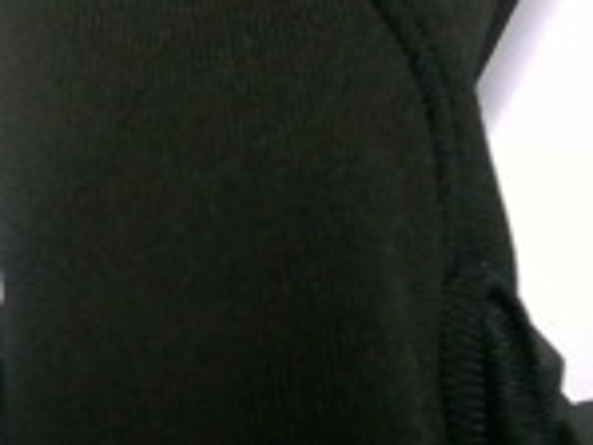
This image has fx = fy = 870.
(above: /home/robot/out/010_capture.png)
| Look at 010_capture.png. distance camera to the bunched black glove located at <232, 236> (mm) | 68 |
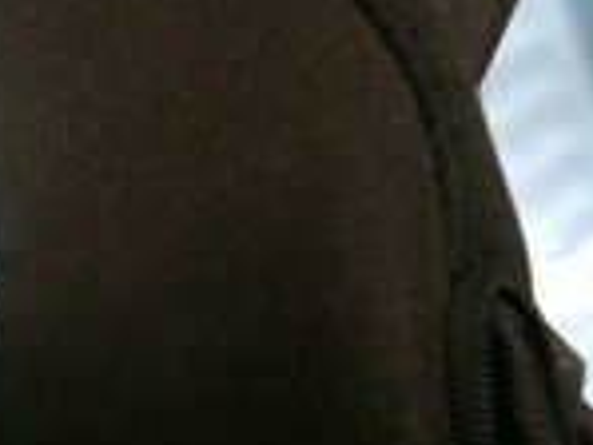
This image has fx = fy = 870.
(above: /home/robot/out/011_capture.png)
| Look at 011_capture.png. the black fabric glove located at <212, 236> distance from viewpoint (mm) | 68 |
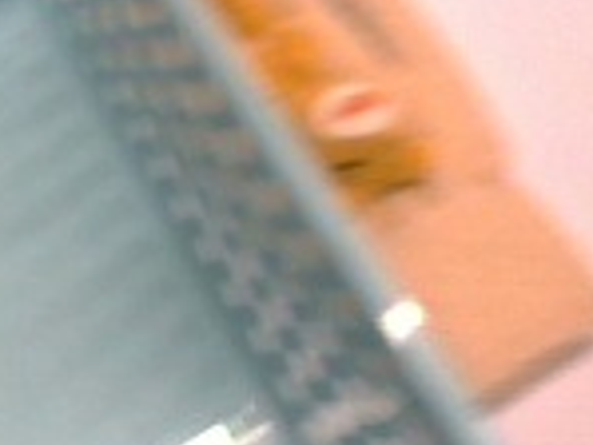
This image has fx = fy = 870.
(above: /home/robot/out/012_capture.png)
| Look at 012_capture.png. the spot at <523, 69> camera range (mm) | 320 |
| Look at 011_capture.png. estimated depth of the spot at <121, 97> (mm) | 71 |
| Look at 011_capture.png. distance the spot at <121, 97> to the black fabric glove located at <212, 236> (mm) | 14 |
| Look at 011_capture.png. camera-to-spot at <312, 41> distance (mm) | 75 |
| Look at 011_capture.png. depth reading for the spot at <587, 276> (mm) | 207 |
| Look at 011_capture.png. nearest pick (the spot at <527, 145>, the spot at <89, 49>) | spot at <89, 49> |
